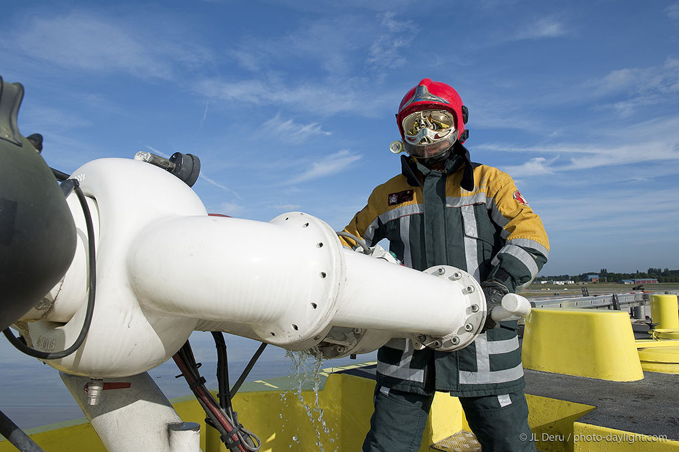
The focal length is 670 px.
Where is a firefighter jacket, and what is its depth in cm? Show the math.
Location: (464, 242)
Edge pixels: (456, 142), (464, 395)
Span in pixels = √((464 − 456)² + (395 − 142)²) = 253 px
Actual span ≈ 97.8 cm
Depth = focal length × actual span ÷ span in pixels = 670 × 97.8 ÷ 253 = 259.0 cm
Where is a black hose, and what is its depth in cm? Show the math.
Location: (223, 373)
Edge pixels: (218, 331), (229, 417)
Span in pixels = √((229 − 218)² + (417 − 331)²) = 87 px
Actual span ≈ 26.8 cm
Depth = focal length × actual span ÷ span in pixels = 670 × 26.8 ÷ 87 = 206.4 cm
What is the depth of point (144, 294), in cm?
153.9
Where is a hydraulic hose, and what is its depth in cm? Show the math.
Location: (212, 406)
Edge pixels: (176, 353), (247, 450)
Span in pixels = √((247 − 176)² + (450 − 353)²) = 120 px
Actual span ≈ 36.1 cm
Depth = focal length × actual span ÷ span in pixels = 670 × 36.1 ÷ 120 = 201.6 cm
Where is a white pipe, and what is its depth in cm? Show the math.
Location: (398, 298)
Edge pixels: (344, 288), (481, 300)
Span in pixels = √((481 − 344)² + (300 − 288)²) = 138 px
Actual span ≈ 38.5 cm
Depth = focal length × actual span ÷ span in pixels = 670 × 38.5 ÷ 138 = 186.9 cm
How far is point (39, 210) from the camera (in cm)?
132.8
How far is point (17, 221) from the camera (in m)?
1.290
